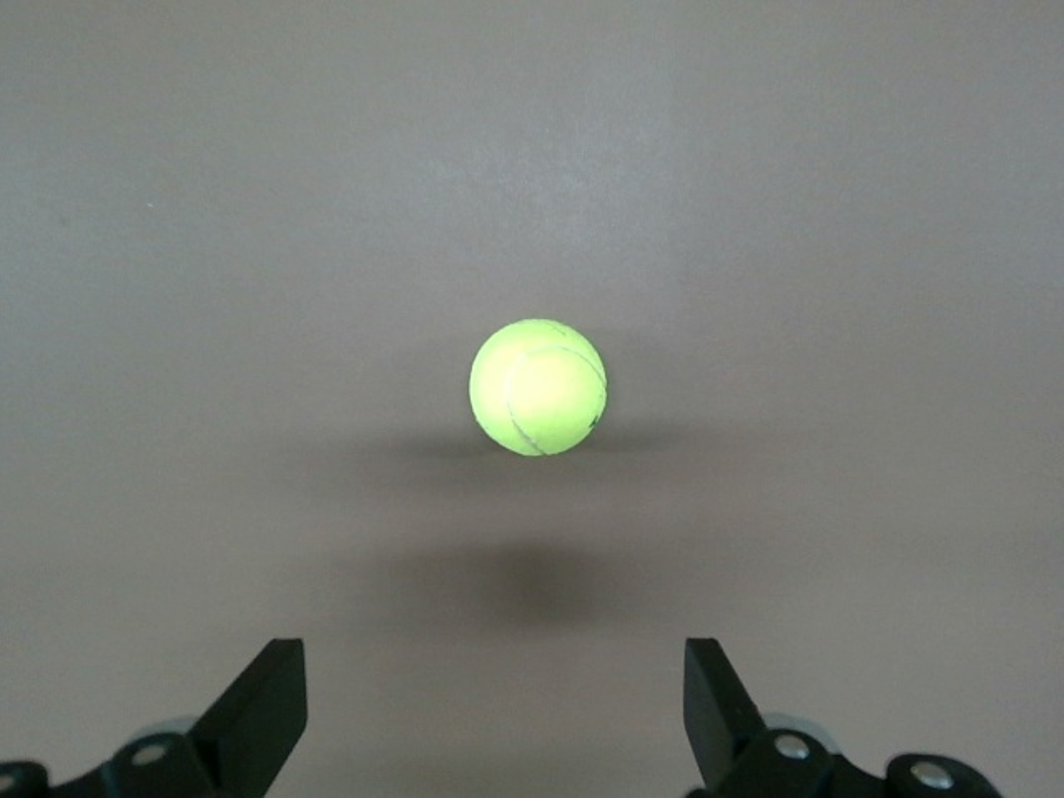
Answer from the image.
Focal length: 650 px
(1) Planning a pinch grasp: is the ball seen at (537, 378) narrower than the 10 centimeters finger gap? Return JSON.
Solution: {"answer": true}
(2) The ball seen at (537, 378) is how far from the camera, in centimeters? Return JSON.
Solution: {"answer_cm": 29.4}
